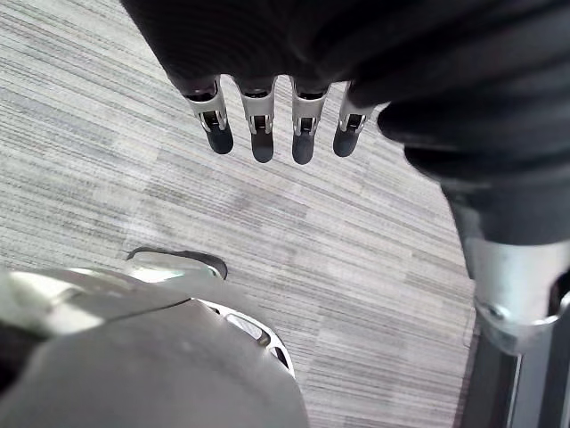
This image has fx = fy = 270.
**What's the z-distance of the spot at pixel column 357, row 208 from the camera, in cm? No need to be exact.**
65 centimeters

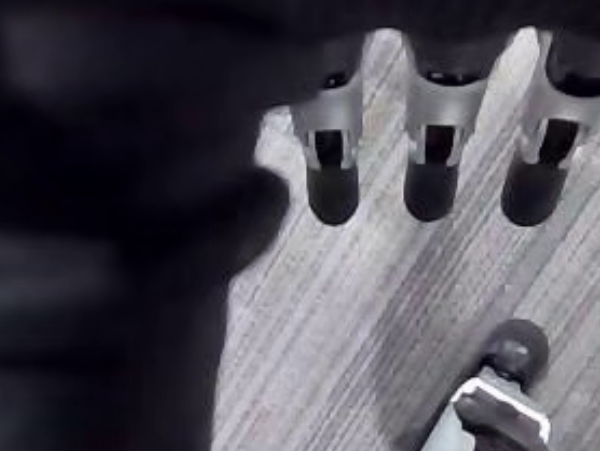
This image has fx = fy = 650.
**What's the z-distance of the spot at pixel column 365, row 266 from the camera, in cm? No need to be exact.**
59 centimeters

